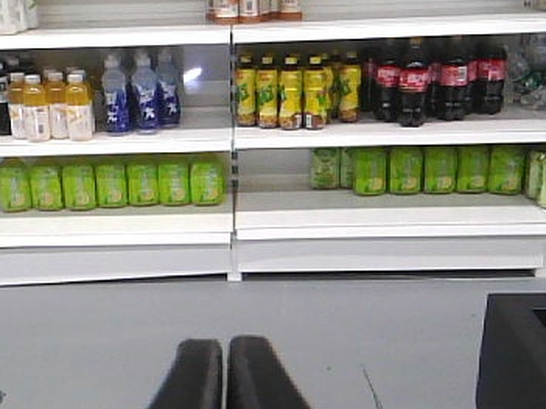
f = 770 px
Seen from the camera, the surface at <395, 114> lies at a depth of 2.2m.
As the crow flies, the surface at <395, 114> to the surface at <64, 36> is 0.9m.
Looking through the camera, the surface at <53, 316> is about 2.0m away.
Straight-line distance, the surface at <103, 364> to the surface at <509, 237>: 1.1m.
Relative to the surface at <103, 364>, the surface at <56, 238> is further back by 0.3m.
